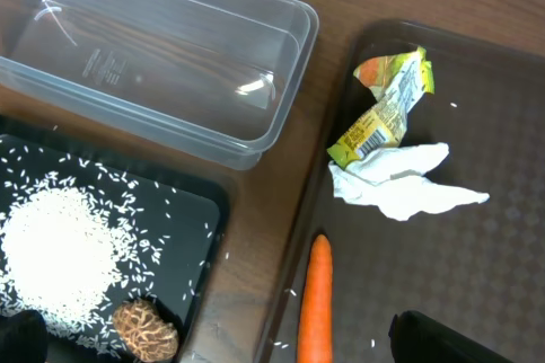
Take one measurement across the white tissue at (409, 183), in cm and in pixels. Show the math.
True size ≈ 5.9 cm
Endpoints: (402, 148), (415, 213)
Size in the image = √((415 - 402)² + (213 - 148)²) = 66 px
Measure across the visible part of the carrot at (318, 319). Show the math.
True size ≈ 2.6 cm
Endpoints: (300, 319), (331, 319)
Size in the image = 331 - 300 = 31 px
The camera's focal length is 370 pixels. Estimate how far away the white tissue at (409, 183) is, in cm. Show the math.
Distance from the camera = focal length × true size / size in the image = 370 × 5.9 / 66 = 33.1 cm
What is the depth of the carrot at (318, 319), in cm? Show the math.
Distance from the camera = focal length × true size / size in the image = 370 × 2.6 / 31 = 31.0 cm
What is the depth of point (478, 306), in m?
0.329
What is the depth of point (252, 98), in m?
0.373
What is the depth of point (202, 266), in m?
0.343
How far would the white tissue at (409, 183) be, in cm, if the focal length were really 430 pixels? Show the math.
Distance from the camera = focal length × true size / size in the image = 430 × 5.9 / 66 = 38.4 cm
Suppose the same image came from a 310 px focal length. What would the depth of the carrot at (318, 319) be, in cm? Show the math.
Distance from the camera = focal length × true size / size in the image = 310 × 2.6 / 31 = 26.0 cm
